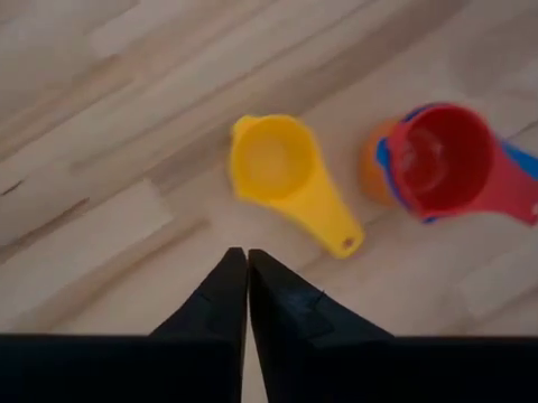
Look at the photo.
how far the yellow cup near (277,168) from gripper fingers
Reply in plain English. Answer: The separation between the fingertips and the yellow cup near (277,168) measures 192 mm.
Is the red cup near (439,158) located at the right of the gripper, in this picture? Answer yes or no. Answer: yes
Would the gripper still be short of the red cup near (439,158) after advancing 100 mm in the direction it points? Answer yes or no. Answer: yes
